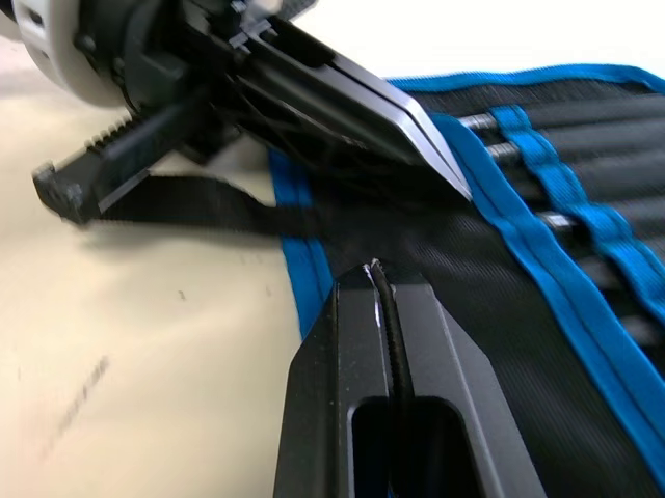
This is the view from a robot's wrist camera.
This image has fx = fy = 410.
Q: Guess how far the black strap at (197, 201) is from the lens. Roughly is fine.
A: 5 inches
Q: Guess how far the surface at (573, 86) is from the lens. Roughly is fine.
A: 7 inches
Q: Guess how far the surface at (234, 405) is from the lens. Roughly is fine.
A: 3 inches
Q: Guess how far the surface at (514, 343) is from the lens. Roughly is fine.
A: 4 inches
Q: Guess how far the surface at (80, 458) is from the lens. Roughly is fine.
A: 3 inches
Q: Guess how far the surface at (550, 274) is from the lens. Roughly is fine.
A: 4 inches
